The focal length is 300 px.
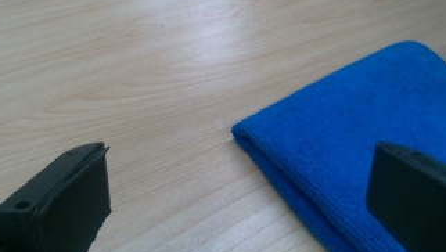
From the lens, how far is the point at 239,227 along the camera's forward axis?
0.508ft

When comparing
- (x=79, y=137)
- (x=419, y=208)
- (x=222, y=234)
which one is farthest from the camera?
(x=79, y=137)

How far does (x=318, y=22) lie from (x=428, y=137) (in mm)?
144

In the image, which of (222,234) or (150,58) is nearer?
(222,234)

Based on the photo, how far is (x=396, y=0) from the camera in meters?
0.317

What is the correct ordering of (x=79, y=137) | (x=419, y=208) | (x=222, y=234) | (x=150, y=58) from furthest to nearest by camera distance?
(x=150, y=58) > (x=79, y=137) > (x=222, y=234) > (x=419, y=208)

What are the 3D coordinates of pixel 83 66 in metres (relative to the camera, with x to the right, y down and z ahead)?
(-0.102, -0.043, 0.216)

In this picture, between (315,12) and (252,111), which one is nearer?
(252,111)

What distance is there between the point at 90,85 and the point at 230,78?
9.9cm

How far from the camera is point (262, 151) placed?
0.565ft

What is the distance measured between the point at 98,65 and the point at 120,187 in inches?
4.07

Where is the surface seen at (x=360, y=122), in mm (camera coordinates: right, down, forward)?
(81, -2, 181)

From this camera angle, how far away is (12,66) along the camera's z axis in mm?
209

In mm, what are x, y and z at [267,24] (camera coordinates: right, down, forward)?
(39, -89, 270)

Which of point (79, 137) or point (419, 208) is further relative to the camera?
point (79, 137)

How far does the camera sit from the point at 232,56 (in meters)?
0.239

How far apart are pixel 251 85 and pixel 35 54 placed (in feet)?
0.536

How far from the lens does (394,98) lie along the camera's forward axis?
195 millimetres

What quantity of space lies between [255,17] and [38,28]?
0.604 ft

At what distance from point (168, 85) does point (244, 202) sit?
10.0cm

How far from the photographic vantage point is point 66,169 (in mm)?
73

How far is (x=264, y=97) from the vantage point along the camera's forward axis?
214mm

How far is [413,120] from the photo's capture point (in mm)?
187
